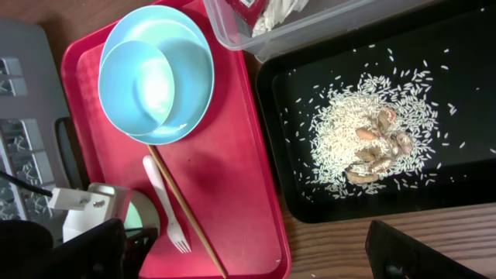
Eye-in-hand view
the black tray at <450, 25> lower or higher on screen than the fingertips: Higher.
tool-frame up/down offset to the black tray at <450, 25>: Up 7.1 cm.
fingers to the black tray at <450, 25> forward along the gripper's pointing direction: 20.0 cm.
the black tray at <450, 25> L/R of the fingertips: Right.
